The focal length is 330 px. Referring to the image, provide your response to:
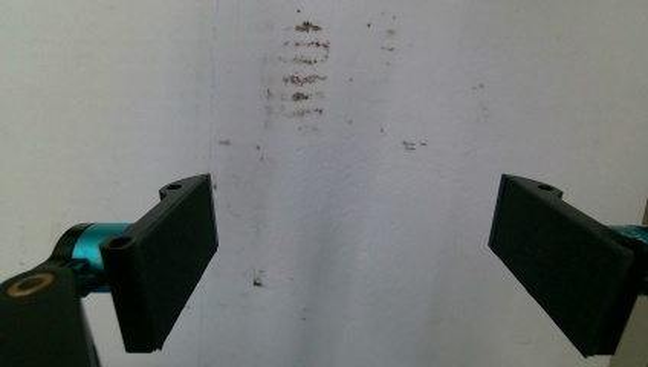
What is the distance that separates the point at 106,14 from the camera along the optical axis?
8.77 inches

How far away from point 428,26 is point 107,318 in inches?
12.22

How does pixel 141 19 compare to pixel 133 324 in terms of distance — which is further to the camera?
pixel 141 19

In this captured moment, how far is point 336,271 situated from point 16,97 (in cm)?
25.8

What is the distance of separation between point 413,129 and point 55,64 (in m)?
0.250

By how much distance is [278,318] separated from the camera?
24.2 cm

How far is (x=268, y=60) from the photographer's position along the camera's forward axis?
221 millimetres

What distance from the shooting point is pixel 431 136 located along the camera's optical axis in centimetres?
22.2

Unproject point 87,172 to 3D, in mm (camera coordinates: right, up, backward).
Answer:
(-170, 8, -236)

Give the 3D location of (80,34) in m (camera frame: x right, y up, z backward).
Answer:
(-0.167, 0.102, -0.225)

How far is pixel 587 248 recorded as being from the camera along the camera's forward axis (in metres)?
0.070

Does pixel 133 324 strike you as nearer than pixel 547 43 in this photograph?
Yes

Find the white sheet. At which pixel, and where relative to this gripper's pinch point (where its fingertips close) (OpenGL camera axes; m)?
(367, 230), offset (0.021, -0.025, -0.118)

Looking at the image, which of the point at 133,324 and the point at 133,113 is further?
the point at 133,113

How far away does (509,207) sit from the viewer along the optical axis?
0.097 metres

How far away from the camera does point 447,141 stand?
0.729 ft

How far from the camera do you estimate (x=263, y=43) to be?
22.0cm

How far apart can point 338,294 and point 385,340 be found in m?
0.049
